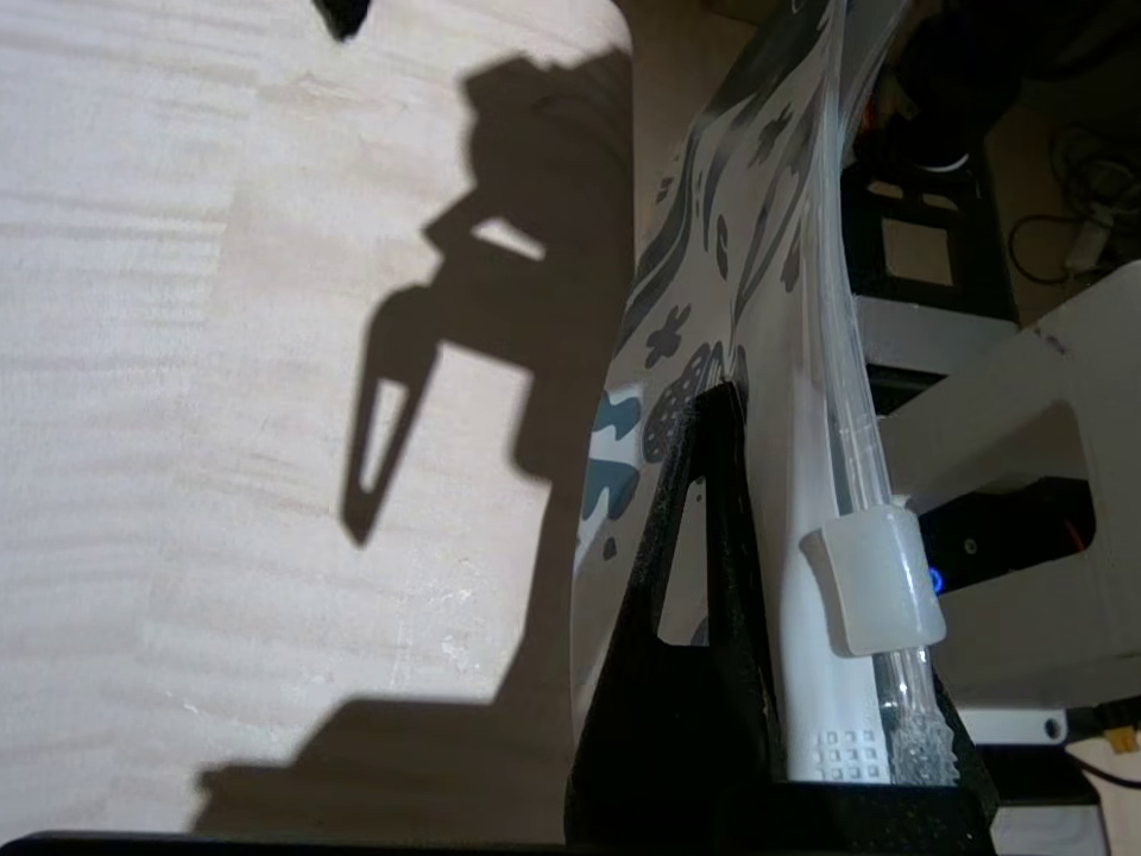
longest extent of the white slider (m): 0.012
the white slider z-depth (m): 0.067
